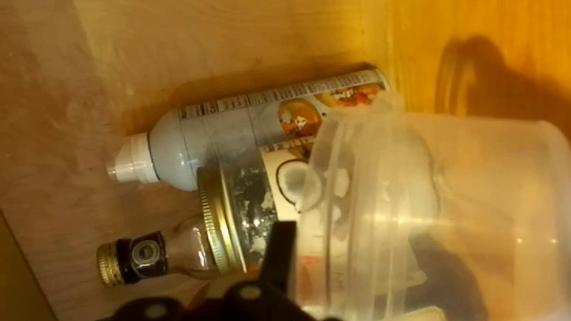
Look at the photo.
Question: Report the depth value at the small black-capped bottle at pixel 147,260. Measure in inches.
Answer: 14.7 in

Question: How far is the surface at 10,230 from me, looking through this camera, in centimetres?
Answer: 42.0 cm

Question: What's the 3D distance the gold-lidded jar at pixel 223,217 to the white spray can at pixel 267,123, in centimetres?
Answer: 7.9 cm

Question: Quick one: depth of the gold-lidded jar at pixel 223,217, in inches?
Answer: 11.9 in

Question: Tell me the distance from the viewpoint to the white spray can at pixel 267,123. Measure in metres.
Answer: 0.353 m

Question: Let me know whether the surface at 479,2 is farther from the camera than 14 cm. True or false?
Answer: true

